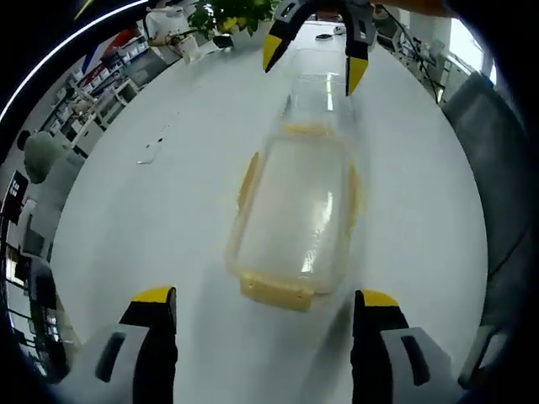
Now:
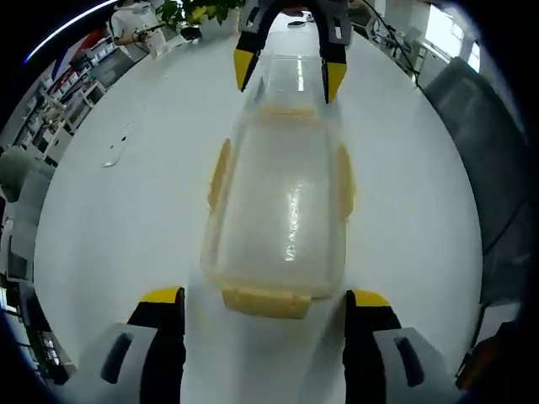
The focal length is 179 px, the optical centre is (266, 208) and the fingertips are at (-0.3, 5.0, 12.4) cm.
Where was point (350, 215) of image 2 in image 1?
[356, 225]
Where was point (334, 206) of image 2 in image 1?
[343, 216]
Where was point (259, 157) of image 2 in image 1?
[283, 170]
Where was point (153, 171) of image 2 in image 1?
[187, 173]
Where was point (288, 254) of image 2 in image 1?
[300, 254]
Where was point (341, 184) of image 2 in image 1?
[349, 199]
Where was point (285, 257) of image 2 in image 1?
[297, 256]
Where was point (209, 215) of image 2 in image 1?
[236, 215]
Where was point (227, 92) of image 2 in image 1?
[257, 103]
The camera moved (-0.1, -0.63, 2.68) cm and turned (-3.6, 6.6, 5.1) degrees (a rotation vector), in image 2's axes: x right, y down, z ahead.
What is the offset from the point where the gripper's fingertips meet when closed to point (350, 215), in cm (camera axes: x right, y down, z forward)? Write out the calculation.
In image 1: (356, 225)
Lens distortion: too large to triangulate
Depth by eye ~ 14.3 cm
Right of the camera ~ 7.3 cm
Down from the camera ~ 0.6 cm
Offset = (right, down, depth) - fingertips = (7.3, 0.6, 14.3) - (-0.3, 5.0, 12.4) = (7.6, -4.4, 1.9) cm
Between the fingers? no
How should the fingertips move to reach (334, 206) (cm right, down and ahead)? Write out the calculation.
In image 1: (343, 216)
Lens distortion: too large to triangulate
Depth by eye ~ 14.7 cm
Right of the camera ~ 5.9 cm
Down from the camera ~ -0.2 cm
Offset = (right, down, depth) - fingertips = (5.9, -0.2, 14.7) - (-0.3, 5.0, 12.4) = (6.2, -5.2, 2.3) cm
Between the fingers? no
